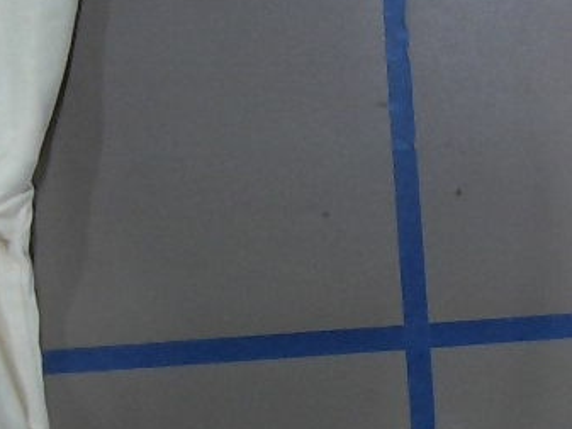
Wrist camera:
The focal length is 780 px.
**Would you say the point at (224, 146) lies more than 50 centimeters from where the camera is?**
nope

**The point at (228, 34) closer than 20 centimeters to the lens?**
nope

**Work out how far the point at (228, 34) is from the point at (224, 146). [cm]**
It's about 4.7 centimeters.

**How far back from the lens is the point at (140, 139)? [cm]**
Somewhere near 33.4 centimeters.

